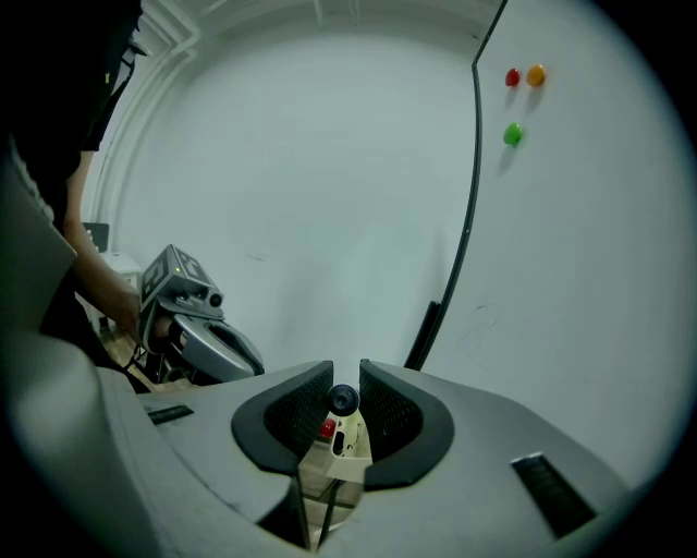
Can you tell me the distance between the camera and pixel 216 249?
68.1cm

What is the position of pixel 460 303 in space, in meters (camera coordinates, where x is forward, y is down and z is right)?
(0.182, 0.031, 0.137)

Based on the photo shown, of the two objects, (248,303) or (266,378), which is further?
(248,303)

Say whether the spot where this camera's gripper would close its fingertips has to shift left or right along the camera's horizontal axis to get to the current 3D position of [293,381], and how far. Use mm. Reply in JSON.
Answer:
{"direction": "left", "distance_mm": 22}

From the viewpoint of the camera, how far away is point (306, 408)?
0.233ft

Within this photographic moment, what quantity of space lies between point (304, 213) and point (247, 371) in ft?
2.05

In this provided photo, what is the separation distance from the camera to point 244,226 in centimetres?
65.6

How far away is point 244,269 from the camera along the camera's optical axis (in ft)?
2.22

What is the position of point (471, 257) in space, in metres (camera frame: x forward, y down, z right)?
(0.180, -0.027, 0.153)

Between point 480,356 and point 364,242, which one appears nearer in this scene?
point 480,356

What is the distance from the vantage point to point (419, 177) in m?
0.57

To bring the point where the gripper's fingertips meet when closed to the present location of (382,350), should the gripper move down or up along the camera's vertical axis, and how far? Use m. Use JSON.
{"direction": "down", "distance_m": 0.251}

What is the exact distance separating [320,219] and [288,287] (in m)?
0.31

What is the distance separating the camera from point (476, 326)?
0.453 ft

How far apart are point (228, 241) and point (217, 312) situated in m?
0.69

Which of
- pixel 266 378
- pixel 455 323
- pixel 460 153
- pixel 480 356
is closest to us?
pixel 266 378

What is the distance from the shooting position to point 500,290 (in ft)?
0.39

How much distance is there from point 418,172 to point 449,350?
668mm

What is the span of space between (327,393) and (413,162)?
2.535 feet

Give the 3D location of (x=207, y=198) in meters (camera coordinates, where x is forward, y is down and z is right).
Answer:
(0.662, -0.427, -0.759)

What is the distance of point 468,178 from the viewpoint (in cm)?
54.5

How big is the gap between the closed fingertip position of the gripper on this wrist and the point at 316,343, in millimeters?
633

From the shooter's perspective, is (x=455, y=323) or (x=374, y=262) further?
(x=374, y=262)

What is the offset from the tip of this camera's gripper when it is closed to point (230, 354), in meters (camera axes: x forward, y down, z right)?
(0.014, 0.015, -0.100)

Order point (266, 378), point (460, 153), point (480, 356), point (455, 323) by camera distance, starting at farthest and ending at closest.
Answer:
point (460, 153)
point (455, 323)
point (480, 356)
point (266, 378)

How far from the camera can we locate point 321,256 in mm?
640

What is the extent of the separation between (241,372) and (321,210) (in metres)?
0.62
